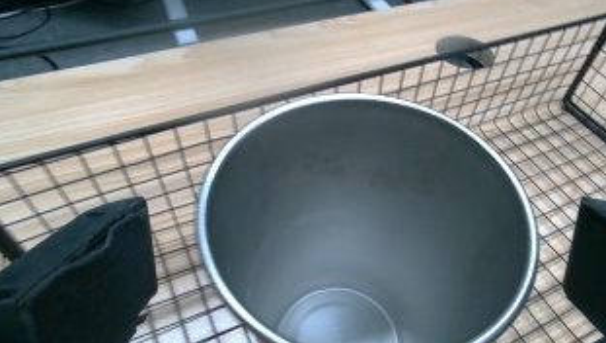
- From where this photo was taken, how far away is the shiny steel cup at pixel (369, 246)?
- Around 6.9 inches
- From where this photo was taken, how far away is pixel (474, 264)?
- Around 4.9 inches
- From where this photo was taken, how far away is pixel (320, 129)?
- Around 5.5 inches
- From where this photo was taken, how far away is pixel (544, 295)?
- Around 8.4 inches
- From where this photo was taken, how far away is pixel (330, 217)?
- Around 6.7 inches
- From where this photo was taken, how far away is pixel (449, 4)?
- Around 16.2 inches
